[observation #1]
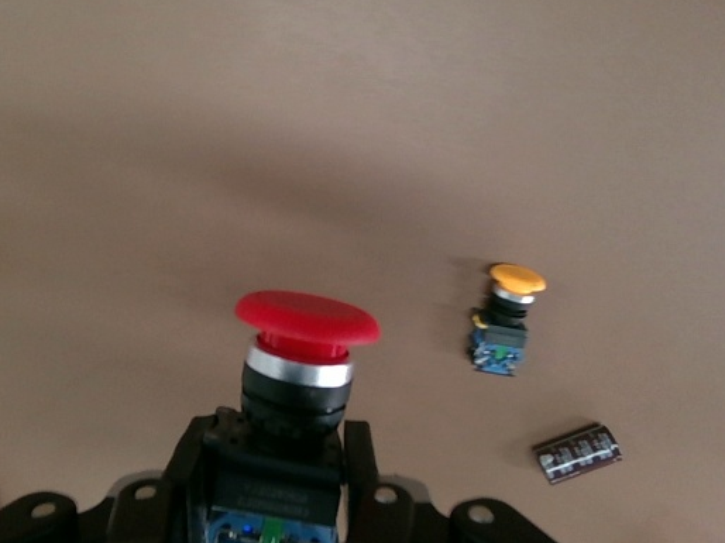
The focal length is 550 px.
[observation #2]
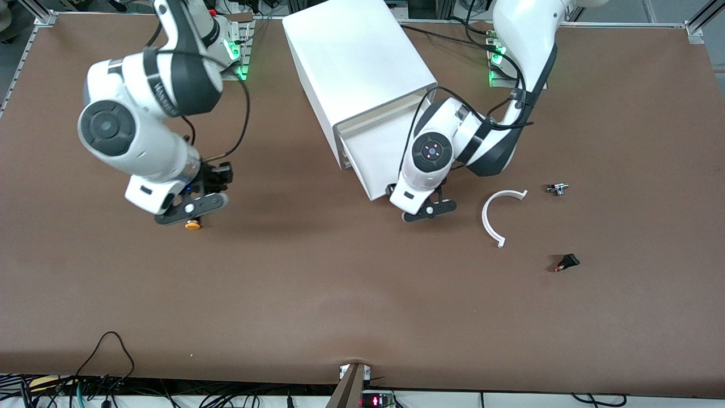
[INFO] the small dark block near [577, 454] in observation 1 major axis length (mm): 63
